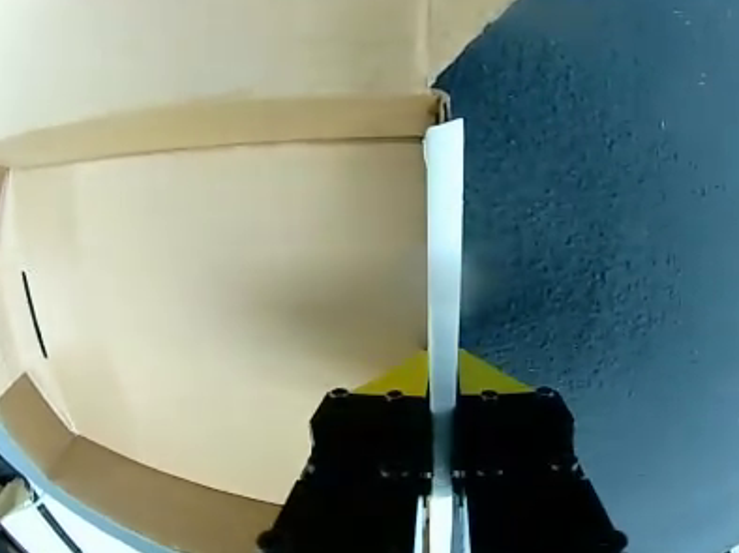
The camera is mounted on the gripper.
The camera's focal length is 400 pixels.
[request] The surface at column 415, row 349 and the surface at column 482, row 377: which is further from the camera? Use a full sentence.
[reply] When the surface at column 415, row 349 and the surface at column 482, row 377 are compared by camera distance, the farther is the surface at column 415, row 349.
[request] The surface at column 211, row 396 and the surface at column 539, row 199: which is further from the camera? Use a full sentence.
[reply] When the surface at column 211, row 396 and the surface at column 539, row 199 are compared by camera distance, the farther is the surface at column 211, row 396.
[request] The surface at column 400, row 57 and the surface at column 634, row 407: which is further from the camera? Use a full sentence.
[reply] When the surface at column 400, row 57 and the surface at column 634, row 407 are compared by camera distance, the farther is the surface at column 634, row 407.
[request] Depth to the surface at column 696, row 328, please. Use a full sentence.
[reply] The camera sees the surface at column 696, row 328 at a depth of 9.8 cm.
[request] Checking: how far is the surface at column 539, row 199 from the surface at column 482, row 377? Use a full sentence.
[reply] The segment joining the surface at column 539, row 199 and the surface at column 482, row 377 has a length of 4.8 cm.
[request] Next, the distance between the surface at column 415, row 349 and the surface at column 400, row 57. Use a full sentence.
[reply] Between the surface at column 415, row 349 and the surface at column 400, row 57, the distance is 7.9 cm.
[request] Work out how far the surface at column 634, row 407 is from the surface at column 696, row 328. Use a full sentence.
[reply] The real-world distance between the surface at column 634, row 407 and the surface at column 696, row 328 is approximately 3.5 cm.
